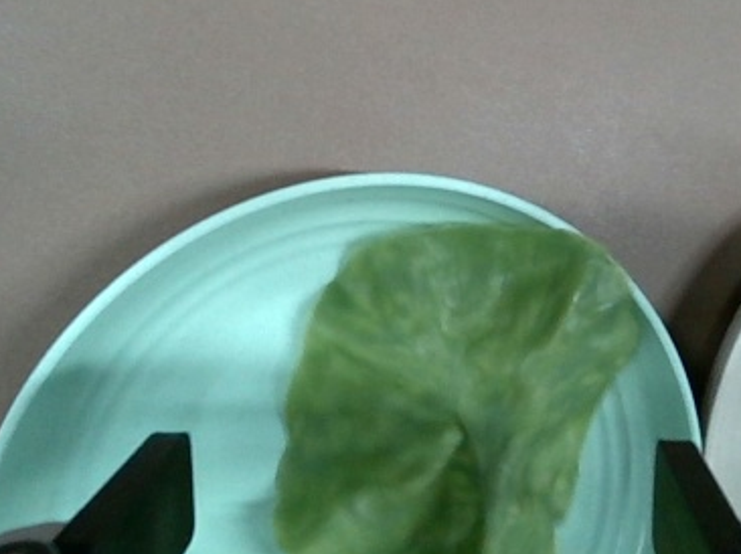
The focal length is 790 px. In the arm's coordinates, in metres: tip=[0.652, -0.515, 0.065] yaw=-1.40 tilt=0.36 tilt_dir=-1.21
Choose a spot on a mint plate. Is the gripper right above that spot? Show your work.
Mint plate: at (126, 356)
Going straight down, the gripper lands at: (374, 412)
Offset right in the image ≈ -0.059 m
Offset up in the image ≈ 0.021 m
Image right, in the arm's axes = (cos(yaw), sin(yaw)) = (cos(-1.40), sin(-1.40)) = (0.170, -0.985)
Image up, in the arm's axes = (-sin(yaw), cos(yaw)) = (0.985, 0.170)
Move = offset right · image right + offset up · image up = -0.059 · (0.170, -0.985) + 0.021 · (0.985, 0.170) = (0.011, 0.062) m
New position = tip + move = (0.652, -0.515) + (0.011, 0.062) = (0.663, -0.453) m
Distance to move = √(0.011² + 0.062²) = 0.063 m
Lined up (within 0.02 m)? 0.063 ≥ 0.02, so no
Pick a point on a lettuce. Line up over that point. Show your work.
Lettuce: at (452, 421)
Going straight down, the gripper lands at: (374, 412)
Offset right in the image ≈ 0.021 m
Offset up in the image ≈ -0.004 m
Image right, in the arm's axes = (cos(yaw), sin(yaw)) = (cos(-1.40), sin(-1.40)) = (0.170, -0.985)
Image up, in the arm's axes = (-sin(yaw), cos(yaw)) = (0.985, 0.170)
Move = offset right · image right + offset up · image up = 0.021 · (0.170, -0.985) + (-0.004) · (0.985, 0.170) = (0.000, -0.021) m
New position = tip + move = (0.652, -0.515) + (0.000, -0.021) = (0.652, -0.536) m
Distance to move = √(0.000² + (-0.021)²) = 0.021 m
Lined up to begin with (within 0.02 m)? 0.021 ≥ 0.02, so no
